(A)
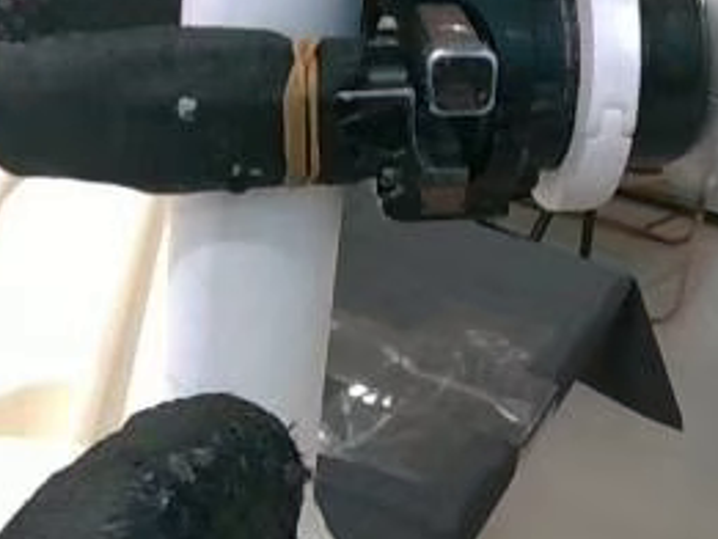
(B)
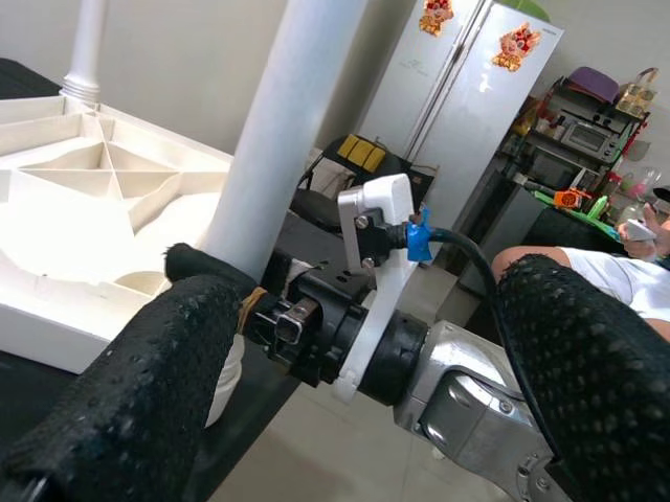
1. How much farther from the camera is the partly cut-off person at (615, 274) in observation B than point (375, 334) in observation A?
50.1 cm.
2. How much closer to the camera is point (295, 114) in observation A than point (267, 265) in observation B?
4.9 cm.
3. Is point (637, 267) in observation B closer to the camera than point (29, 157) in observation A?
No.
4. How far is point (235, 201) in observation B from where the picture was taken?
23.5 cm.
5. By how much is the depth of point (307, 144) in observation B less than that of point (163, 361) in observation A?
3.8 cm.
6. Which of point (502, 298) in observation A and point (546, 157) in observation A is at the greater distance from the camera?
Point (502, 298) in observation A.
